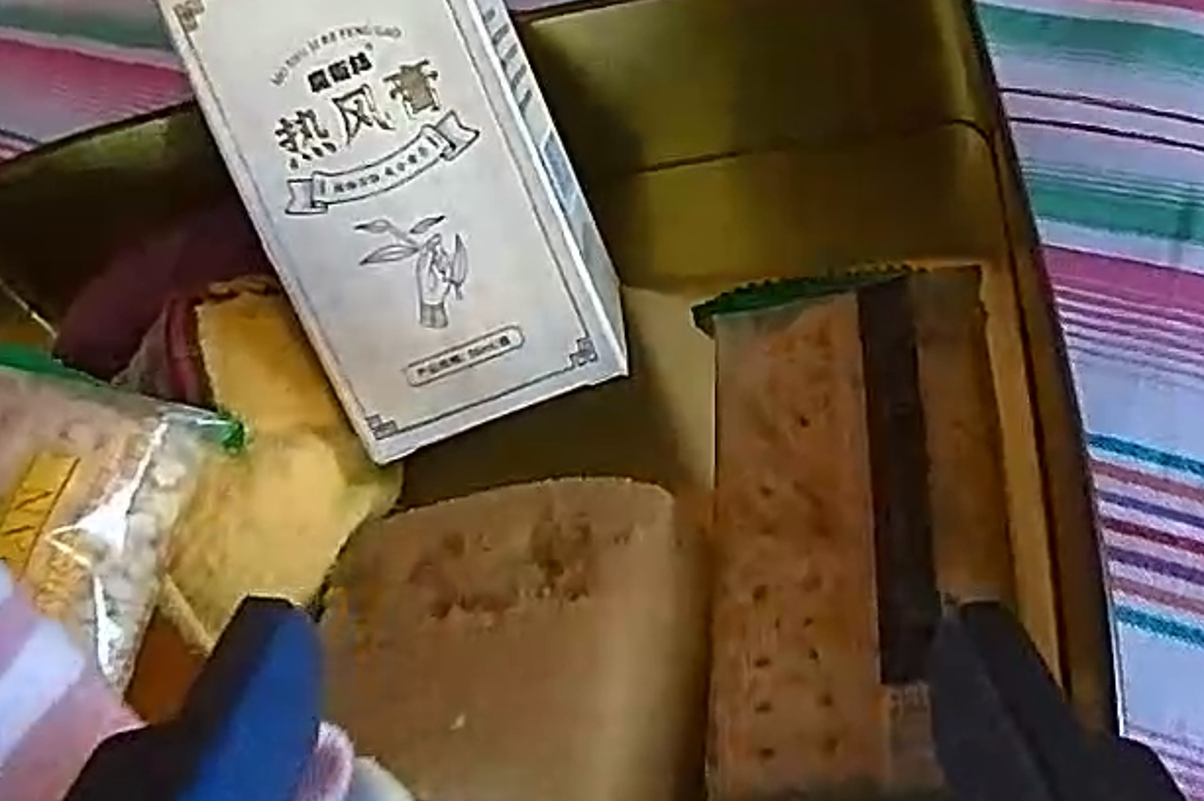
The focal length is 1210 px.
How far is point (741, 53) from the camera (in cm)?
24.2
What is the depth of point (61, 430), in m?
0.201
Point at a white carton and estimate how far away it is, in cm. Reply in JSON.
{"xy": [358, 73], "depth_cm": 19.8}
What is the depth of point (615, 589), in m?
0.184
